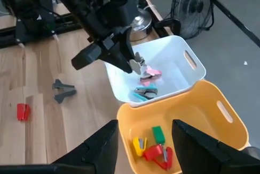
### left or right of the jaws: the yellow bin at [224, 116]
Should be right.

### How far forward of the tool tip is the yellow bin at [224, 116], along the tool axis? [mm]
199 millimeters or so.

